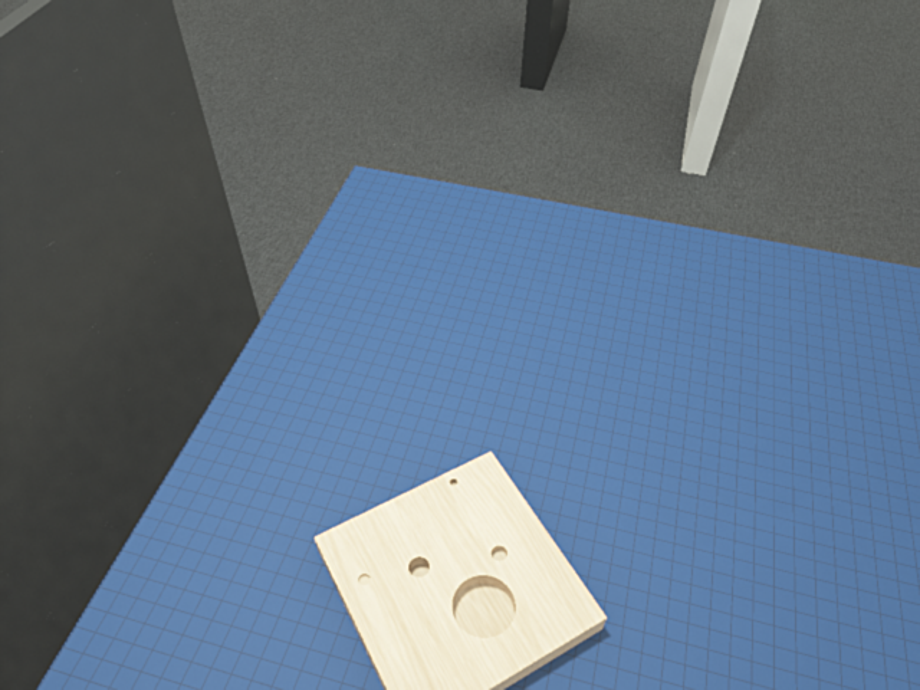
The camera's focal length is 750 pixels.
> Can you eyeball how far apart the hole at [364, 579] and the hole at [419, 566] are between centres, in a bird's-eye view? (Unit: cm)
4.6
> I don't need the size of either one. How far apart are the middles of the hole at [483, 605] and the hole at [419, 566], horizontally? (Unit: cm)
6.2
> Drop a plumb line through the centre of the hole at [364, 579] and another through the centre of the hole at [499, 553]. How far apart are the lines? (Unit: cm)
11.3
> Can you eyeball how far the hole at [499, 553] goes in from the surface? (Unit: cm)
0.9
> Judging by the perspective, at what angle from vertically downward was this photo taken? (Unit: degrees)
41
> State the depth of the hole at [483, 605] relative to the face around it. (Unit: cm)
1.7
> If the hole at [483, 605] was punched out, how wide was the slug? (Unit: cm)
5.1
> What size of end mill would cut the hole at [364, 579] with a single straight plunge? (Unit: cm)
1.0
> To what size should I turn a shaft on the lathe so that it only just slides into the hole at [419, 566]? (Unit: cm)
1.8
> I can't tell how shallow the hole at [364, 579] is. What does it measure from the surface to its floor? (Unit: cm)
0.4
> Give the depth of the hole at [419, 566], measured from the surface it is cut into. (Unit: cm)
1.5
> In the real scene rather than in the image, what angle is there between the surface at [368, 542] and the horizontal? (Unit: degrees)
0
